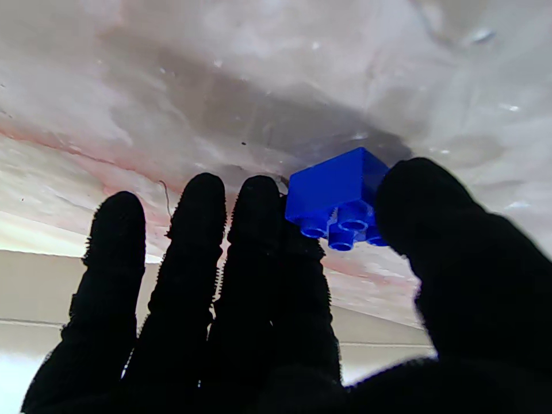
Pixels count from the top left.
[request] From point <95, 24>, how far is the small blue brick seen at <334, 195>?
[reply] 8 centimetres
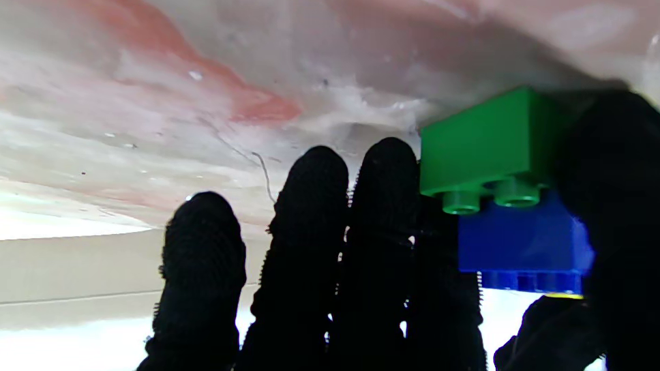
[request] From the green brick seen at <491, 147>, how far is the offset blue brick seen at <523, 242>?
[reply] 3 centimetres
